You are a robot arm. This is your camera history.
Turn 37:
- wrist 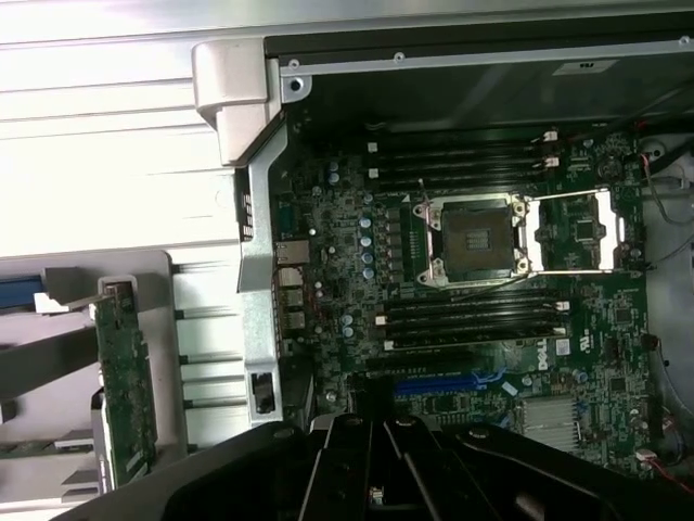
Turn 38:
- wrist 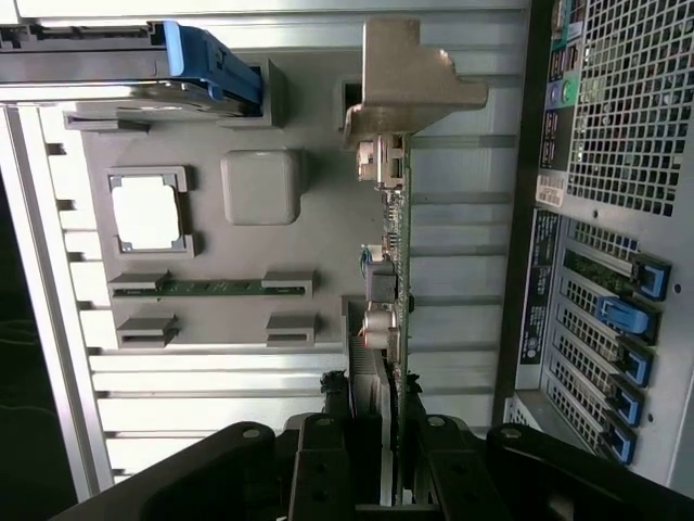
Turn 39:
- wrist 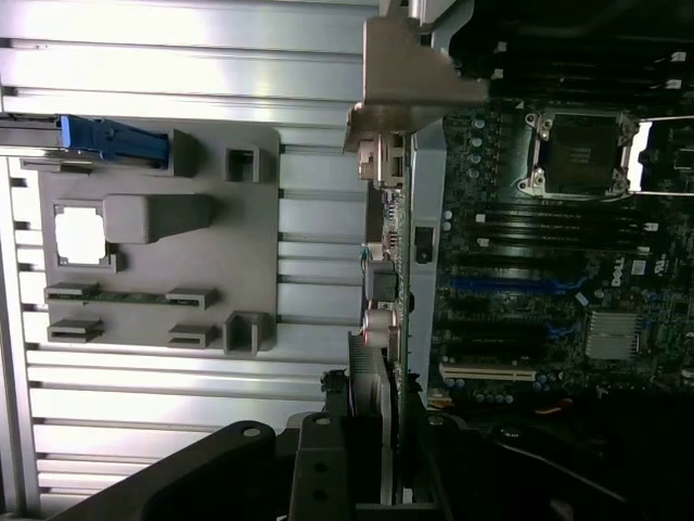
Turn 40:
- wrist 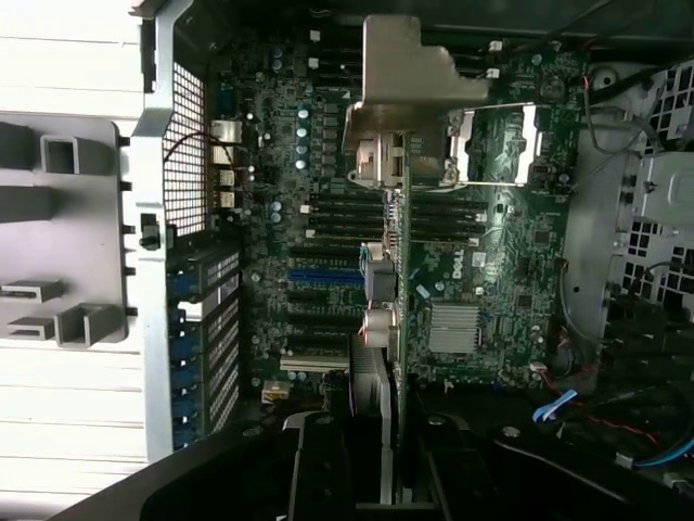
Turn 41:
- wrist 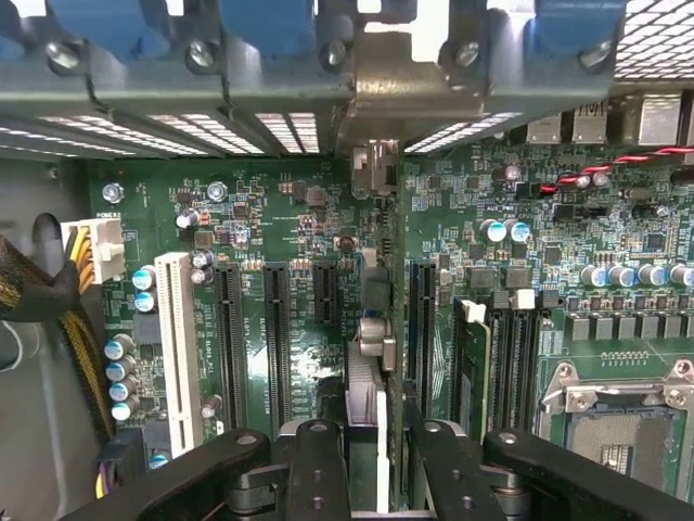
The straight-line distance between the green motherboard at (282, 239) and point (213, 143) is 58 millimeters.
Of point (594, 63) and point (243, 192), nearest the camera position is point (594, 63).
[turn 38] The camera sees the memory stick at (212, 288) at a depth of 309 millimeters.
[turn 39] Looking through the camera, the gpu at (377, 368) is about 134 millimeters away.
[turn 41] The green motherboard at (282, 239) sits 178 millimeters from the camera.
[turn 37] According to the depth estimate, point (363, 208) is 350 millimeters from the camera.
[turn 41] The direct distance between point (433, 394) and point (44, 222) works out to 171 millimeters.
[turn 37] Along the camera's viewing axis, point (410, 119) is 327 millimeters out.
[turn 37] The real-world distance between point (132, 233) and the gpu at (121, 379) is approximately 128 millimeters.
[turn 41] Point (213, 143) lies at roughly 127 millimeters from the camera.
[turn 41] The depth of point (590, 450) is 199 millimeters.
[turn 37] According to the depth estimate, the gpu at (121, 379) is 306 millimeters from the camera.
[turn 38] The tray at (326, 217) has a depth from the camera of 311 millimeters.
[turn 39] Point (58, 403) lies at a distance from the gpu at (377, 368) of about 438 millimeters.
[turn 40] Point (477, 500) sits 74 millimeters from the camera.
